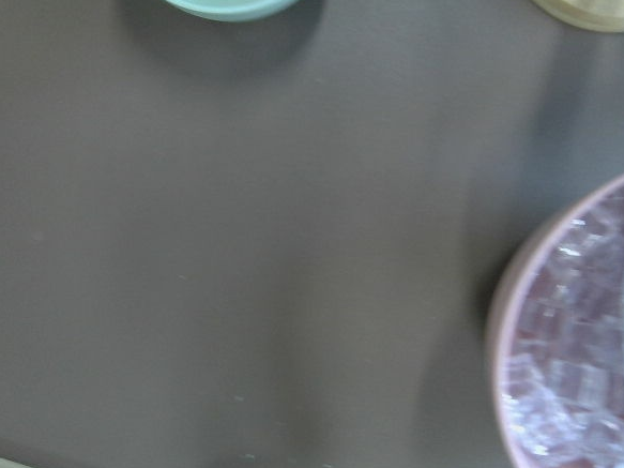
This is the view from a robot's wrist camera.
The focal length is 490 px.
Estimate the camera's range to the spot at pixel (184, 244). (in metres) about 0.326 m
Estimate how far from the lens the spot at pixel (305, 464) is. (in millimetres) about 327 mm
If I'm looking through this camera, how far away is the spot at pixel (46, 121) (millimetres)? about 327 mm
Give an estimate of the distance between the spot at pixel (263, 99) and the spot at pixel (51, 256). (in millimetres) about 177 mm
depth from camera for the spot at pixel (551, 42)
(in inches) about 12.4 in
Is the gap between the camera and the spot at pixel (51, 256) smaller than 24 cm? no
